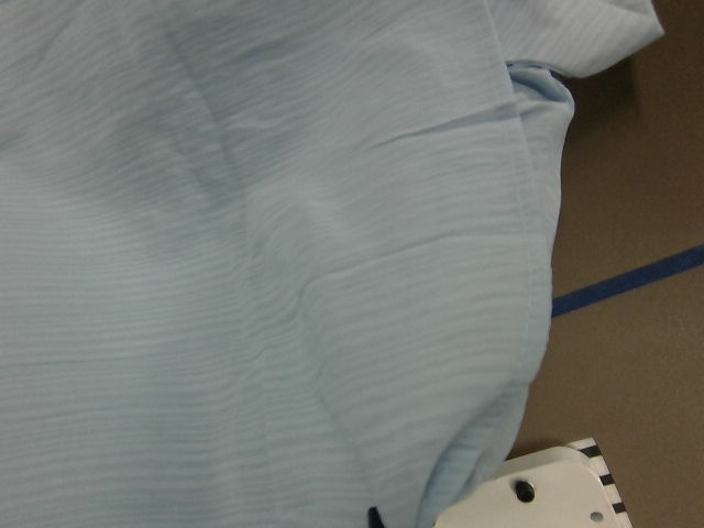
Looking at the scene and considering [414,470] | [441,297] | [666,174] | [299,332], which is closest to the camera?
[414,470]

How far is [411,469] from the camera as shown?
168 millimetres

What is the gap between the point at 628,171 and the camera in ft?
0.819

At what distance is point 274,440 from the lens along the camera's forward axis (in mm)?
209

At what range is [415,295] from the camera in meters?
0.193

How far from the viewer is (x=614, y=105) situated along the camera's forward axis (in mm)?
245

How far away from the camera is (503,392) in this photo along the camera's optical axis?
0.172m

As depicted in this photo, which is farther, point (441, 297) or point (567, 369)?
point (567, 369)

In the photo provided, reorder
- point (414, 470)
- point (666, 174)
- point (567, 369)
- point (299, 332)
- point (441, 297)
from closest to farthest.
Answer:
point (414, 470) < point (441, 297) < point (299, 332) < point (666, 174) < point (567, 369)

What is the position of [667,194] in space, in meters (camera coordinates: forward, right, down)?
(0.248, 0.153, -0.033)

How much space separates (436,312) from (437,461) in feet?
0.167

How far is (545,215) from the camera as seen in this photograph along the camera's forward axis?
197mm

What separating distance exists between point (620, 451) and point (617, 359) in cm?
5.4

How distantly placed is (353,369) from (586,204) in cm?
15.1

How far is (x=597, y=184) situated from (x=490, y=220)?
0.304 feet

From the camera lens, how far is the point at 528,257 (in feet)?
0.620

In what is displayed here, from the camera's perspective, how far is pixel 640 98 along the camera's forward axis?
0.242 meters

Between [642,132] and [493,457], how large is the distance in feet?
0.571

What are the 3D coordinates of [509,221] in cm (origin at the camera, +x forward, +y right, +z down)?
(19.5, 6.0, -1.6)

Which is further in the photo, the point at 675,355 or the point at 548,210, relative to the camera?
the point at 675,355

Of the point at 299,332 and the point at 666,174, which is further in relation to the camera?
the point at 666,174

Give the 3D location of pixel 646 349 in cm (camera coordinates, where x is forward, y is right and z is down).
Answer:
(26.4, 15.2, 4.5)

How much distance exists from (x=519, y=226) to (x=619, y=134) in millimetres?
98
